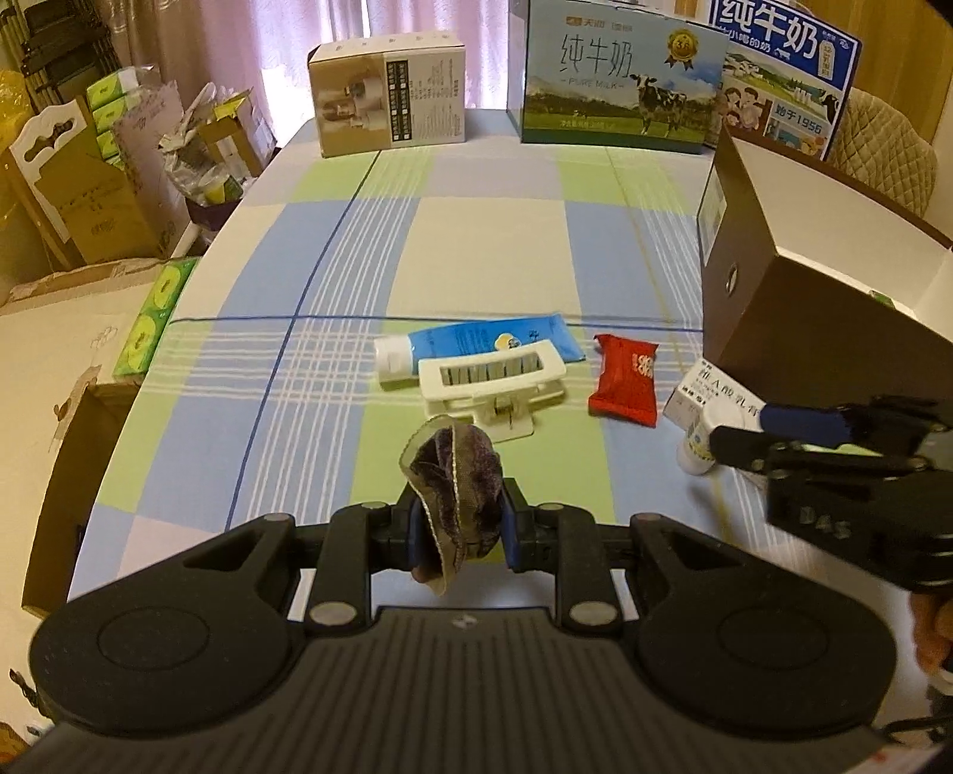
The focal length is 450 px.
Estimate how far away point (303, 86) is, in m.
1.19
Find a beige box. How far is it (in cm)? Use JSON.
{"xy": [382, 92], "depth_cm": 43.2}
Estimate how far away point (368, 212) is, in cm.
40.8
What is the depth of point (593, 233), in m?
0.39
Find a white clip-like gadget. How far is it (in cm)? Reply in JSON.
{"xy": [494, 390], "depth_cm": 24.7}
